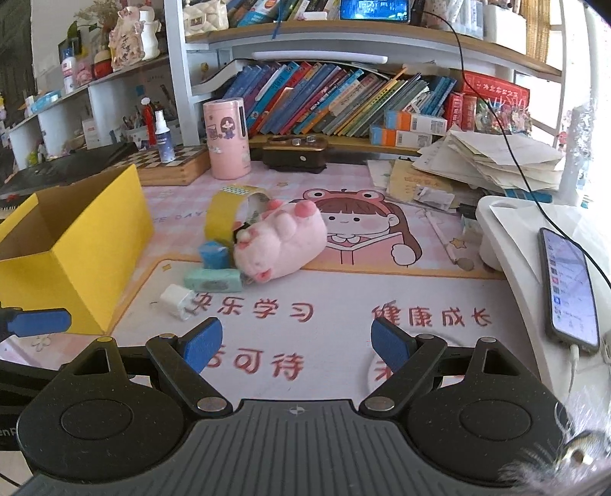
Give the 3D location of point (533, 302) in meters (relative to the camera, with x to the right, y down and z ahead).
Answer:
(0.229, 0.048, 0.200)

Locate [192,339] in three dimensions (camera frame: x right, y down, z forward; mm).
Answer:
(-39, 33, 101)

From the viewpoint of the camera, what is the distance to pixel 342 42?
57.5 cm

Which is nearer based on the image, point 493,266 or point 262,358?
point 262,358

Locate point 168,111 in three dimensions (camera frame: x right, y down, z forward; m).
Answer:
(-0.416, -0.467, 0.790)

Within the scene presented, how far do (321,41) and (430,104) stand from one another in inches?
12.53

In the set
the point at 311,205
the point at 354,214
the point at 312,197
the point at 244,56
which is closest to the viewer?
the point at 311,205

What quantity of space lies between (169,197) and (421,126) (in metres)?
0.57

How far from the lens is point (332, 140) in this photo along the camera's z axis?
2.091 feet

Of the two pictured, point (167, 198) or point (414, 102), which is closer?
point (167, 198)

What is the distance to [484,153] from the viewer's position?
0.39 m

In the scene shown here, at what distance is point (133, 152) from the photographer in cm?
71.8

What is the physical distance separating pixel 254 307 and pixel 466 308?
0.766 feet

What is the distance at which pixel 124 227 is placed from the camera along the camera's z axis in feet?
1.08

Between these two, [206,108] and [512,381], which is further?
[206,108]

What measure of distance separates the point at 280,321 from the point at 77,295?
0.690 feet

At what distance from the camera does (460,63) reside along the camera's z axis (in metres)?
0.54

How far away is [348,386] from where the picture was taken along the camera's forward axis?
218 millimetres

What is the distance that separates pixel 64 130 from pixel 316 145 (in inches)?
46.27

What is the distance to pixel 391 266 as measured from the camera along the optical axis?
0.34 meters

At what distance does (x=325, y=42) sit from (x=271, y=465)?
79.7cm

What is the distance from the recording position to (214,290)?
307 mm

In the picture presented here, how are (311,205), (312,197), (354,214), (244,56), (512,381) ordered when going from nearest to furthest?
1. (512,381)
2. (311,205)
3. (354,214)
4. (312,197)
5. (244,56)
